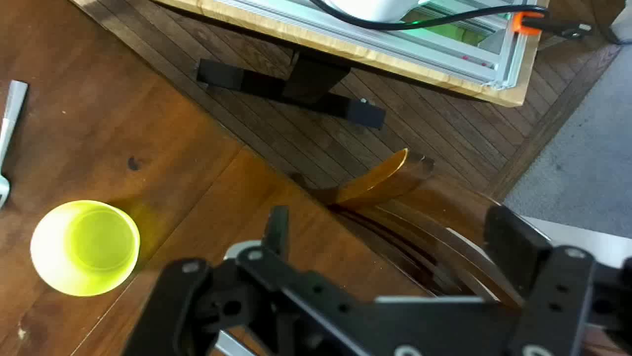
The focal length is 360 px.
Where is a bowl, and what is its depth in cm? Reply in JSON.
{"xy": [84, 247], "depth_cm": 49.2}
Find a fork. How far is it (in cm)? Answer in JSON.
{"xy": [10, 115], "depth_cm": 46.3}
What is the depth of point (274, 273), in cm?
10.6
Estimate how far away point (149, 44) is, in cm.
117.1
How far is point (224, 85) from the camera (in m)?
1.160
